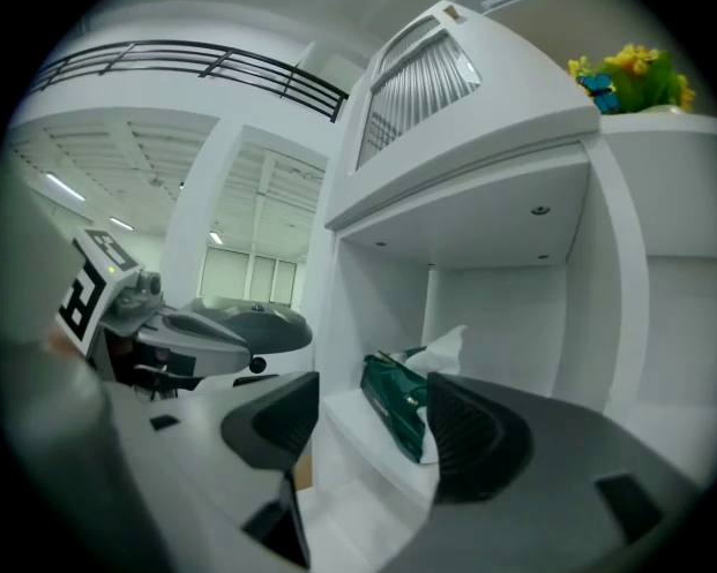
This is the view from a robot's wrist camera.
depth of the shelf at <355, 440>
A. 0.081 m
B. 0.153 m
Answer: B
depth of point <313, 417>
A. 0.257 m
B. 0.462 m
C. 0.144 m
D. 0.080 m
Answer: D
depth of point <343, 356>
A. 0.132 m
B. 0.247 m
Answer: B
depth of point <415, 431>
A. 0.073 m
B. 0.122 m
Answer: B
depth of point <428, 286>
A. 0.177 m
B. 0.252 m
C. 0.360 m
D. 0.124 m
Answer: C
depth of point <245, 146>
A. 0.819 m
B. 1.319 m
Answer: B
